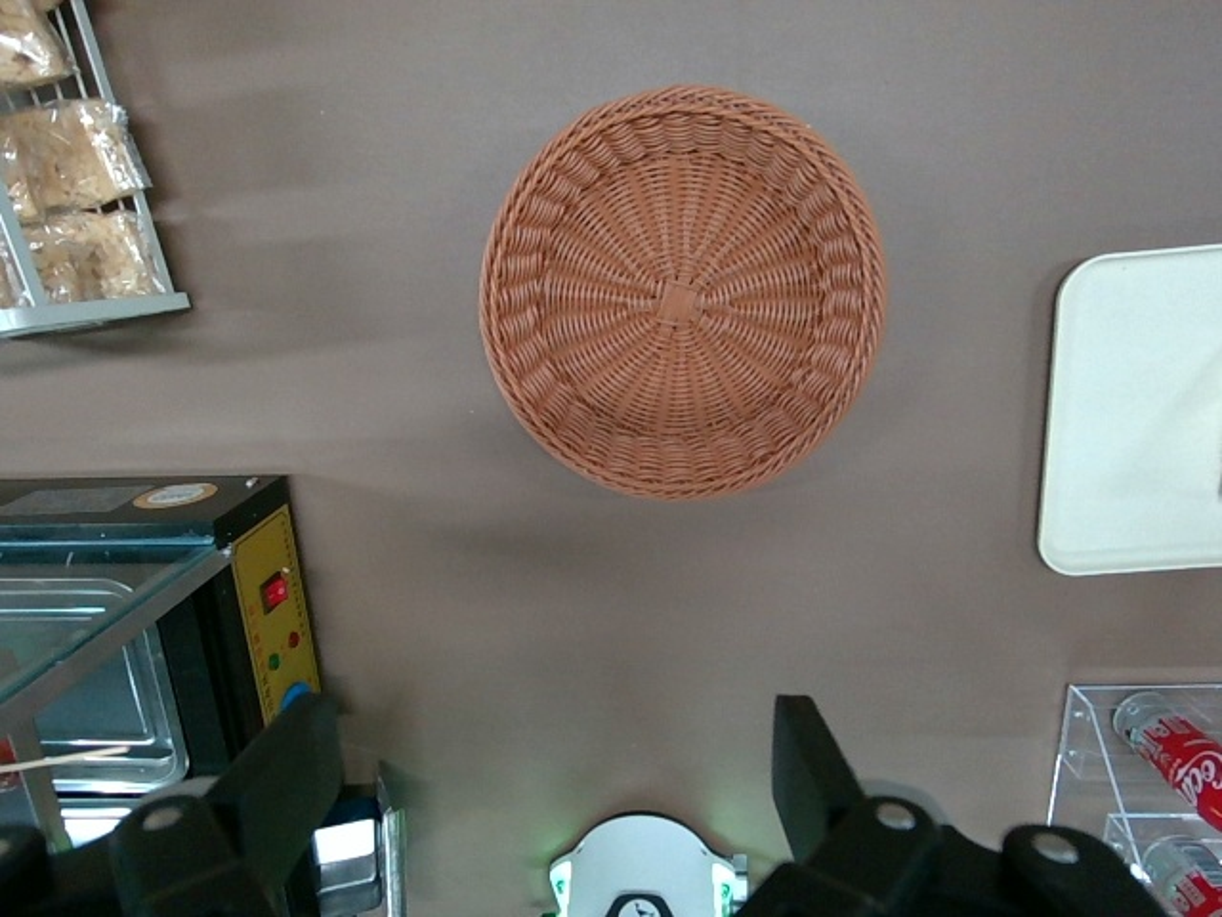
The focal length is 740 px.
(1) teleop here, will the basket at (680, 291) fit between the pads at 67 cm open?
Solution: Yes
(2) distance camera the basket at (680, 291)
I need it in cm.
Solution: Estimated at 57.2 cm.
